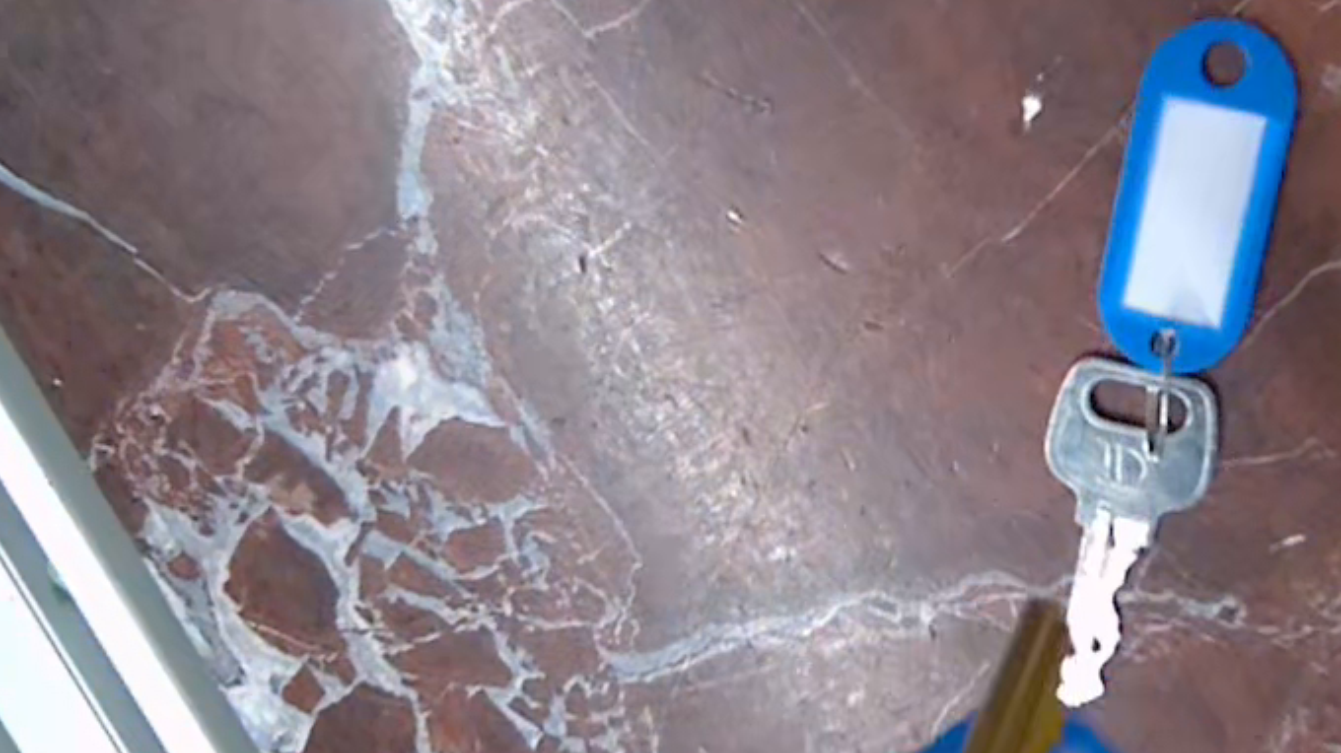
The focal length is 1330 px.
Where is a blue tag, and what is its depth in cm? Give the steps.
Pixel: (1207, 142)
Edges: (1123, 179), (1273, 213)
Size in the image = sqrt((1273 - 1123)^2 + (213 - 179)^2) = 154 px
Physical size: about 2.2 cm
Depth = focal length * physical size / size in the image = 1330 * 2.2 / 154 = 19.0 cm
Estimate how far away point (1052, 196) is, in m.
0.20
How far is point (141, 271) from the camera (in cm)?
23.8
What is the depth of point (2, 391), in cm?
24.8
